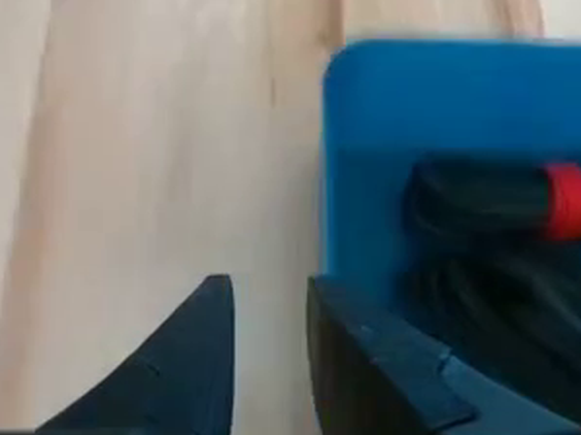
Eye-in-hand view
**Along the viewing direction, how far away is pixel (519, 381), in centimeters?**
23.2 centimeters

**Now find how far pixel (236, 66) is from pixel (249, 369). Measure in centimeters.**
13.3 centimeters

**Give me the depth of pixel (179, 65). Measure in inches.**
11.0 inches

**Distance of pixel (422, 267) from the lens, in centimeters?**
24.6 centimeters

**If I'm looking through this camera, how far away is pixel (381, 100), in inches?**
9.3 inches

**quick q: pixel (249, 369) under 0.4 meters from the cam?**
yep

